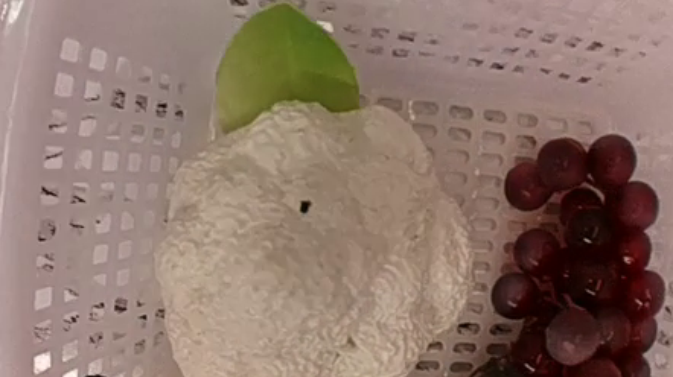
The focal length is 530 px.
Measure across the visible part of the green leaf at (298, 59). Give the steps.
Physical size ≈ 4.5 cm
Edge pixels: (218, 74), (342, 52)
Apparent size = √((342 − 218)² + (74 − 52)²) = 126 px
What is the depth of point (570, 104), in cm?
21.5
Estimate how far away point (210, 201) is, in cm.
16.0
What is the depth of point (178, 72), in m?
0.201
